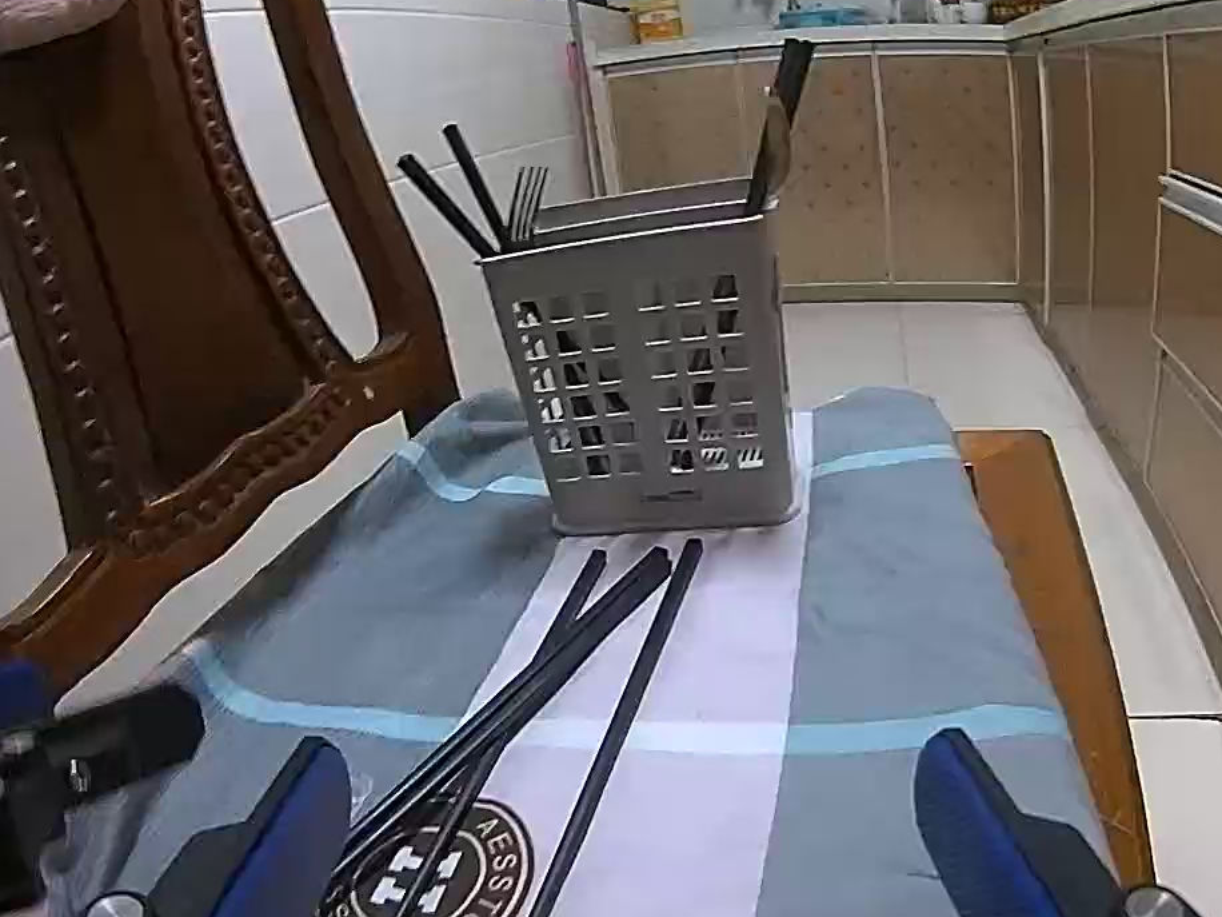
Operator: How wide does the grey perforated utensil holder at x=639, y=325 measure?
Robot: 13.6 cm
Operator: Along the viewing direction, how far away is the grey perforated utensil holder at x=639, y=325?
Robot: Estimated at 38.5 cm.
